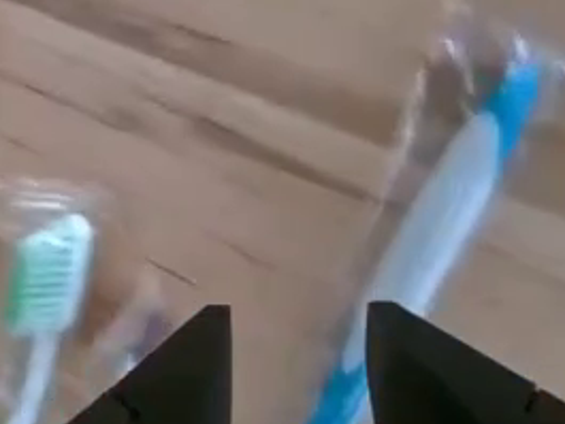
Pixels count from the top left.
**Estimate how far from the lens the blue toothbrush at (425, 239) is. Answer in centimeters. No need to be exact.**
14cm

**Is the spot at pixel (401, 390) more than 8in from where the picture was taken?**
No

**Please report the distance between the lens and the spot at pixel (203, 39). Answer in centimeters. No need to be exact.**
14cm

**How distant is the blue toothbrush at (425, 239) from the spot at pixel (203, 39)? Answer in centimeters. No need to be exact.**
6cm

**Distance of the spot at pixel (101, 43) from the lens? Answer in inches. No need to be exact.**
6in

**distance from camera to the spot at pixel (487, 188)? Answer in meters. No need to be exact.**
0.14m

